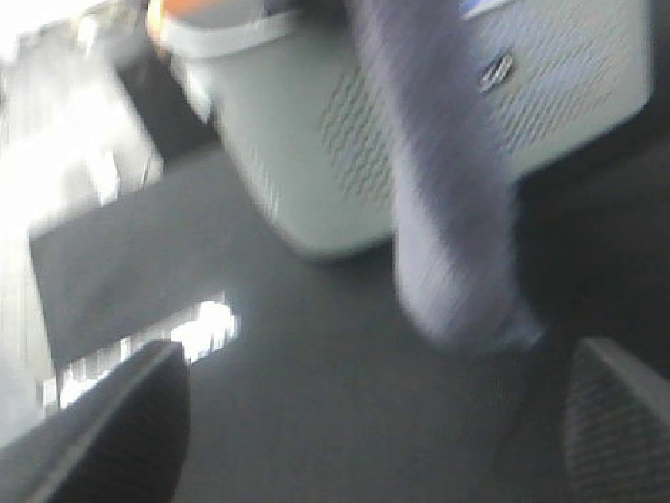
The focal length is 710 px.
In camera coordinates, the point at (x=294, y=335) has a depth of 18.0 in.
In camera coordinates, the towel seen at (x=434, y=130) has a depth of 7.8 in.
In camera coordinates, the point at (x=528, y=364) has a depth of 15.1 in.
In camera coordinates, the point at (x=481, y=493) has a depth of 13.1 in.
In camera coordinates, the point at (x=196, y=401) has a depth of 17.3 in.
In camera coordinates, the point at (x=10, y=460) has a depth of 3.3 in.
